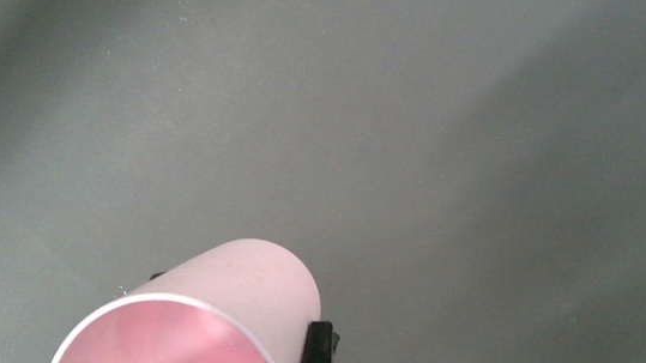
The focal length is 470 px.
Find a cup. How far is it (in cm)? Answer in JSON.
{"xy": [197, 334], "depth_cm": 19.3}
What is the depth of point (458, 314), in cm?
62.1
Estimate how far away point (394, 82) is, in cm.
52.5
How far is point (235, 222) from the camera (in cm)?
61.1
